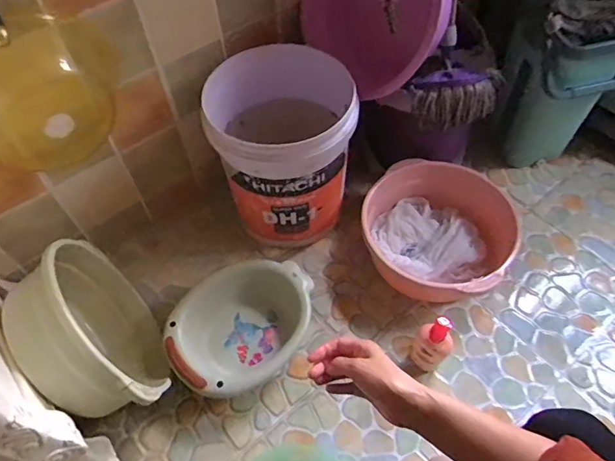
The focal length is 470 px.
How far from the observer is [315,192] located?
96.7cm

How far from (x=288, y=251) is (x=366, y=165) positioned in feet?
1.010

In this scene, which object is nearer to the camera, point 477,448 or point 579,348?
point 477,448

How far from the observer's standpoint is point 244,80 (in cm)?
110.2

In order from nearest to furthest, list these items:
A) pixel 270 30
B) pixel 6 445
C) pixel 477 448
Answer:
pixel 477 448 → pixel 6 445 → pixel 270 30

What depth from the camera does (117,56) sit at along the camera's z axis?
83.5 cm

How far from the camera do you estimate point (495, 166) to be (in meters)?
1.239

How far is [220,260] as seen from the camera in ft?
3.852

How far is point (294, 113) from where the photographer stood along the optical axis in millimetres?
1034

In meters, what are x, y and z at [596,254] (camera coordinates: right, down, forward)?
(0.693, 0.058, 1.136)

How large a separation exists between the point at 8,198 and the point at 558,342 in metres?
1.139

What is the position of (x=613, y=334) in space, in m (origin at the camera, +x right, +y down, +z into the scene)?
(0.666, 0.227, 1.032)

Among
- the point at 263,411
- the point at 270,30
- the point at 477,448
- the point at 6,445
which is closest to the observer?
the point at 477,448

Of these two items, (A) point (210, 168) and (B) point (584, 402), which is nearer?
(B) point (584, 402)

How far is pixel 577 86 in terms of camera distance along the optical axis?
99.8 cm

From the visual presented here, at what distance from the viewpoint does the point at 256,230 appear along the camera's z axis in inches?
42.09

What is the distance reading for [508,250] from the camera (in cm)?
105.3

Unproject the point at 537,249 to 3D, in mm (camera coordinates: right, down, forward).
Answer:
(554, 45, 1142)

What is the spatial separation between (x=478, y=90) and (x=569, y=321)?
544 millimetres

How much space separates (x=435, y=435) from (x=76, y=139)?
0.753 metres

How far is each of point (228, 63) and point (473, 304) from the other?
77.7cm

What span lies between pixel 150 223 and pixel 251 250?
24.7 cm
